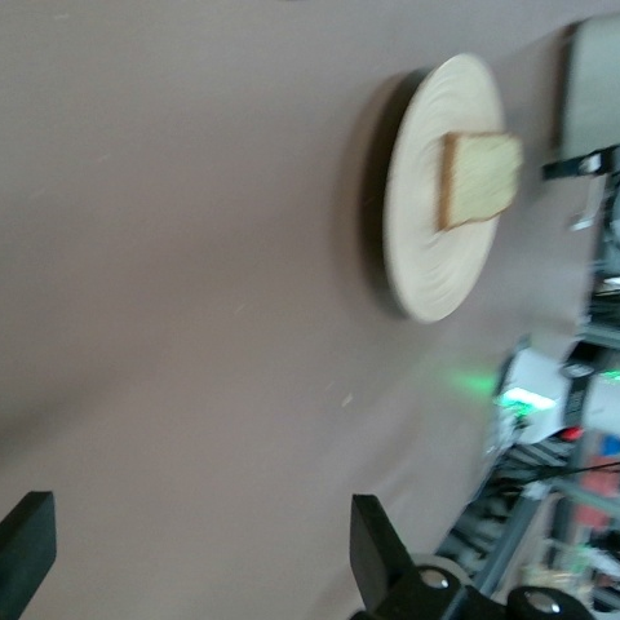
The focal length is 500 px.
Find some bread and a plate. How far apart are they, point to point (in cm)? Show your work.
Bread: pixel (481, 177), depth ≈ 60.8 cm
Plate: pixel (428, 260), depth ≈ 60.8 cm
Offset across the image ≈ 12.1 cm
Depth offset = 60.8 - 60.8 = 0.0 cm
Straight-line distance = sqrt(offset across the image^2 + depth offset^2) = sqrt(12.1^2 + 0.0^2) = 12.1 cm
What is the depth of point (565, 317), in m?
1.350
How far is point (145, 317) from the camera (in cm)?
35.0
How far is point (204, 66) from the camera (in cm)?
34.5
